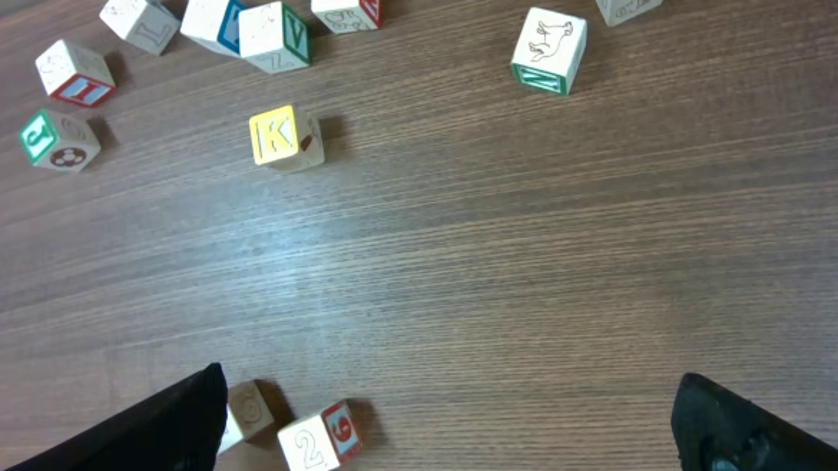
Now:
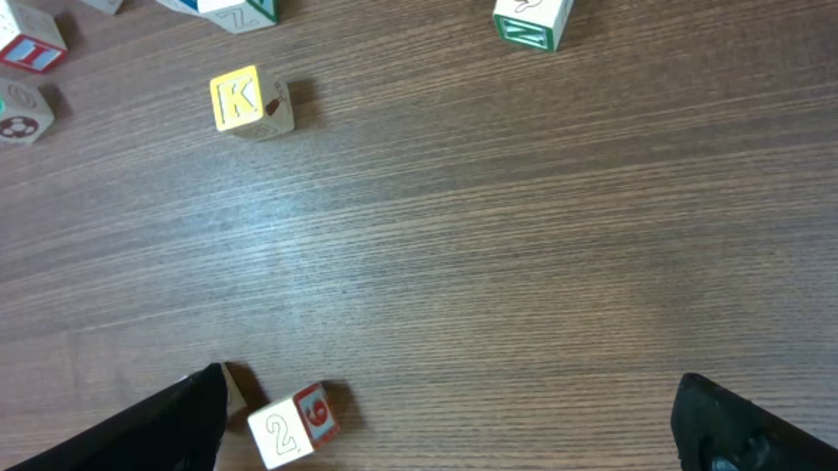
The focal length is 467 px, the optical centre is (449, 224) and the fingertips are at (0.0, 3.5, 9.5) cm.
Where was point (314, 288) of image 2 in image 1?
[340, 311]
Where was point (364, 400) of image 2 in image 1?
[386, 418]
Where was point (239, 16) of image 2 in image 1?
[277, 59]
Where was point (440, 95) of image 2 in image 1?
[460, 133]
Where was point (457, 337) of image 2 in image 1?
[475, 359]
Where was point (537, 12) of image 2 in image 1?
[552, 61]
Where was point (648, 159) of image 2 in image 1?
[654, 195]
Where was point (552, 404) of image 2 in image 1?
[565, 424]
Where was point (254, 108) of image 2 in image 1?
[289, 144]
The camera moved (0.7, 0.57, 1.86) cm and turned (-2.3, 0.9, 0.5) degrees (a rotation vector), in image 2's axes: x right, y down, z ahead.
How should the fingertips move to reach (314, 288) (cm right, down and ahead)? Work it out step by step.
In image 1: (340, 311)
Lens distortion: small
Corrected for the turn = (340, 311) rotated by (2.3, -0.9, -0.5) degrees = (334, 293)
Parallax in x = 334 - 314 = 20 px
Pixels from centre = 334 - 449 = -115 px
Depth = (focal length × move right - pixels from centre × move ahead) / parallax = (467 × 0.7 - (-115) × 1.86) / 20 = (326.9 - (-213.9)) / 20 = 540.8 / 20 = 27.0 cm
Right of the camera = (x - centre x) × depth / focal length = (314 - 449) × 27.0 / 467 = -7.8 cm
Down from the camera = (y - centre y) × depth / focal length = (288 - 224) × 27.0 / 467 = 3.7 cm
Offset = (right, down, depth) - fingertips = (-7.8, 3.7, 27.0) - (0.0, 3.5, 9.5) = (-7.8, 0.2, 17.5) cm
Would closing now pinch that exact spot? no
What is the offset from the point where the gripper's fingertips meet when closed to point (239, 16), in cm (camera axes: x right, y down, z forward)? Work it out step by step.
In image 1: (277, 59)
Lens distortion: small
Corrected for the turn = (277, 59) rotated by (2.3, -0.9, -0.5) degrees = (264, 38)
Parallax in x = 264 - 239 = 25 px
Pixels from centre = 264 - 449 = -185 px
Depth = (focal length × move right - pixels from centre × move ahead) / parallax = (467 × 0.7 - (-185) × 1.86) / 25 = (326.9 - (-344.1)) / 25 = 671 / 25 = 26.8 cm
Right of the camera ≈ -12.2 cm
Down from the camera ≈ -12.1 cm
Offset = (right, down, depth) - fingertips = (-12.2, -12.1, 26.8) - (0.0, 3.5, 9.5) = (-12.2, -15.6, 17.3) cm
Would closing now pinch that exact spot? no
